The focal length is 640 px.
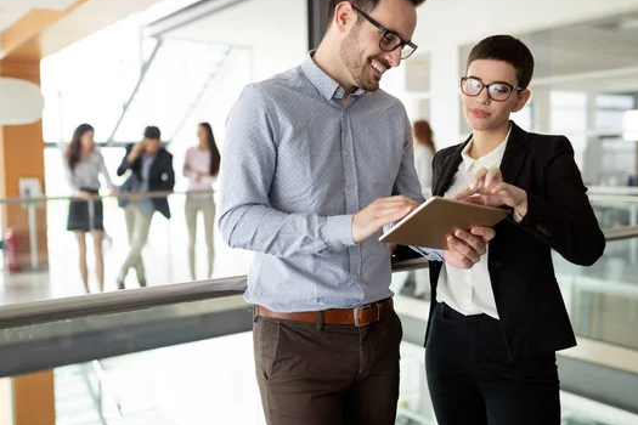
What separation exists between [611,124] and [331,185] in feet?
20.1

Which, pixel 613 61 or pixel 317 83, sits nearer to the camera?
pixel 317 83

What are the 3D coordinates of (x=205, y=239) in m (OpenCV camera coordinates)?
(-1.26, 0.30, 7.19)

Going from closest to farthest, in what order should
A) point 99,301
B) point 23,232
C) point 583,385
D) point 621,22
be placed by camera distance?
point 99,301 < point 583,385 < point 621,22 < point 23,232

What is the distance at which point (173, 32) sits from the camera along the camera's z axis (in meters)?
11.4

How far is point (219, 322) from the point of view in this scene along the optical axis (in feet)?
5.56

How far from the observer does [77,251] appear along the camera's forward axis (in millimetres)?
6939

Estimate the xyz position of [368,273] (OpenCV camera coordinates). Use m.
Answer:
(0.11, 0.14, 1.45)

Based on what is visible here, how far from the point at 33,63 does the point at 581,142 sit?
24.0 ft

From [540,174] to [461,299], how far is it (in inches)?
14.2

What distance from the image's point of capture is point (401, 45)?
1.38m

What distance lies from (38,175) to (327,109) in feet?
30.9

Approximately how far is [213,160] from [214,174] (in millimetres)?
154

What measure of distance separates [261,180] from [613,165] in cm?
615

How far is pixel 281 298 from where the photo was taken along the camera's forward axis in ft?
4.52

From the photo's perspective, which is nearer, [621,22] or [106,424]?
[106,424]

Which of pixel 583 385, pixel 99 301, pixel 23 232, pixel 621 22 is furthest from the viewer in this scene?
pixel 23 232

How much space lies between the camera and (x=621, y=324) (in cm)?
462

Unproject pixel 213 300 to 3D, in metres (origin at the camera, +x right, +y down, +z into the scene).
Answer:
(-0.27, 0.23, 1.66)

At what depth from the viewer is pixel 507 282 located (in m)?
1.49

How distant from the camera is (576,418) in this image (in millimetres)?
2948

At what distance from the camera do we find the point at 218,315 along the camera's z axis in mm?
1681

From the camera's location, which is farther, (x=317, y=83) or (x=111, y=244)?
(x=111, y=244)
